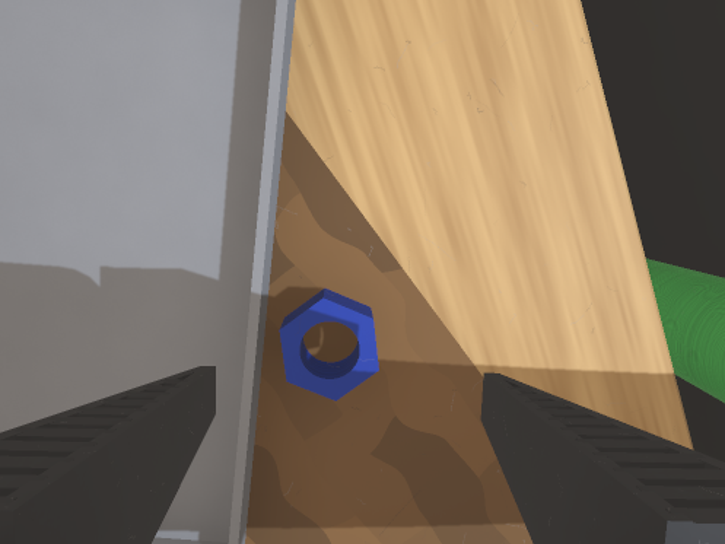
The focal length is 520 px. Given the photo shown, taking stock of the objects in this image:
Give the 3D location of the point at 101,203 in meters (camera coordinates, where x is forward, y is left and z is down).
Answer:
(0.218, 0.108, -0.029)

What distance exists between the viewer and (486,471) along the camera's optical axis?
9.81 inches

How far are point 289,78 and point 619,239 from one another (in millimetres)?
162

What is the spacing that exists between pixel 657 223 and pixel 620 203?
464mm

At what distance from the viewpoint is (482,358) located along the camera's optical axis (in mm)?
242

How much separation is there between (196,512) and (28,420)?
0.085 m

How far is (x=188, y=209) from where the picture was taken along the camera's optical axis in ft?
0.721

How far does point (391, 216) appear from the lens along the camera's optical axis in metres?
0.229

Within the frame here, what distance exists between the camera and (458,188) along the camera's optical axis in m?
0.228

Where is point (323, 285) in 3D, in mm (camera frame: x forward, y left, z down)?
(231, 17, 6)

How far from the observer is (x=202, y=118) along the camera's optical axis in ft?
0.701

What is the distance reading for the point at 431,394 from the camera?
241 mm

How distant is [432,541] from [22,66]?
27.5 cm

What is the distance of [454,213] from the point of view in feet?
0.753
